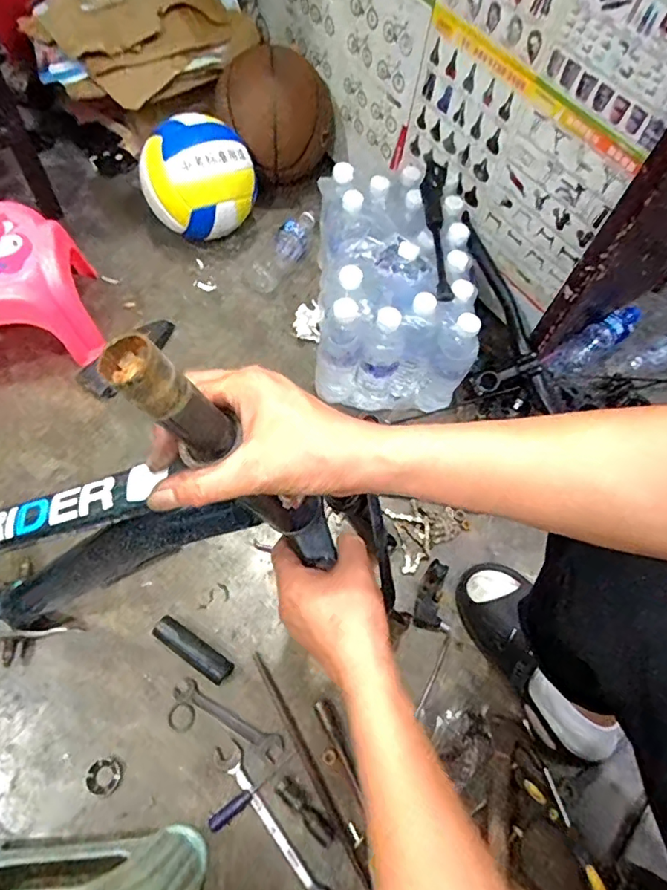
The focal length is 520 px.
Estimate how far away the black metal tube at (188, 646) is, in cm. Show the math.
Opposite edges: (157, 623), (228, 677)
Real size across the view ≈ 12.2 cm
Size in pixels = sqrt((228 - 157)^2 + (677 - 623)^2) = 89 px
Depth = focal length * real size / size in pixels = 520 * 12.2 / 89 = 71.3 cm
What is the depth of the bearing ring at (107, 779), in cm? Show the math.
Opposite edges: (104, 758), (104, 797)
Real size across the view ≈ 4.9 cm
Size in pixels = 797 - 758 = 39 px
Depth = focal length * real size / size in pixels = 520 * 4.9 / 39 = 65.3 cm
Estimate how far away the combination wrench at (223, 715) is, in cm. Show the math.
Opposite edges: (175, 686), (280, 755)
Real size across the view ≈ 16.3 cm
Size in pixels = sqrt((280 - 175)^2 + (755 - 686)^2) = 126 px
Depth = focal length * real size / size in pixels = 520 * 16.3 / 126 = 67.3 cm
